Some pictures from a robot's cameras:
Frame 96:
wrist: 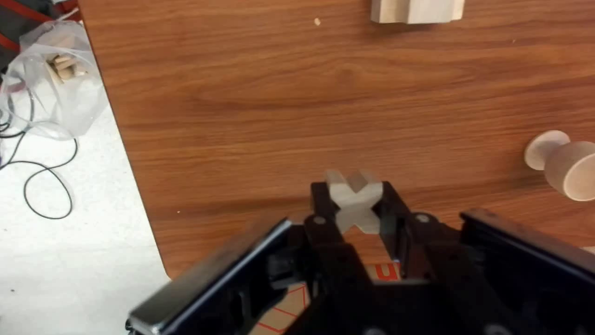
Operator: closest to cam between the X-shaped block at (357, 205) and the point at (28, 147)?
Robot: the X-shaped block at (357, 205)
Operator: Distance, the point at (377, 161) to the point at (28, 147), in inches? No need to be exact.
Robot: 48 inches
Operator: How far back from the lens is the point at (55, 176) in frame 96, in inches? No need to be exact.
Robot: 45 inches
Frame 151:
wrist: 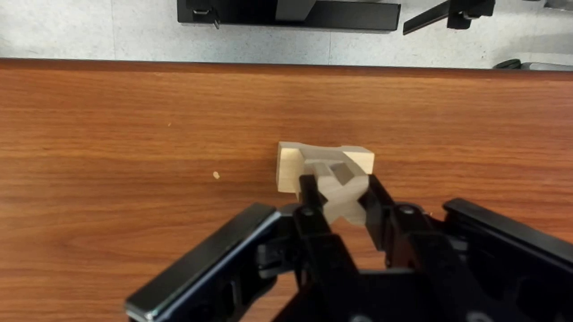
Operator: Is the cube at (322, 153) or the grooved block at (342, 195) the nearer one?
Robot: the grooved block
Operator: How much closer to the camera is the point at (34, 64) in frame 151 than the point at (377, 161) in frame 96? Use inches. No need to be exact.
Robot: 5 inches
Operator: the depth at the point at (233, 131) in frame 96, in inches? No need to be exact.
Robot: 13 inches
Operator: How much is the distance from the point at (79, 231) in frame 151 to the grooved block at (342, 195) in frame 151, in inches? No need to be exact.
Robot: 8 inches
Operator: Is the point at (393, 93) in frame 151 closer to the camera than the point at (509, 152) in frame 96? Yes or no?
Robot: yes
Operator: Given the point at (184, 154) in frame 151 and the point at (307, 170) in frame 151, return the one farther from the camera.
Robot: the point at (184, 154) in frame 151
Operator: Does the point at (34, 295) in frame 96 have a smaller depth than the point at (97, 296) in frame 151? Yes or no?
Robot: no
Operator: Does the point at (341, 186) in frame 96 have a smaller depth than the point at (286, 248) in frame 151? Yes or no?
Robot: no
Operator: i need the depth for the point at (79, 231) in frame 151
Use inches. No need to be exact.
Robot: 10 inches
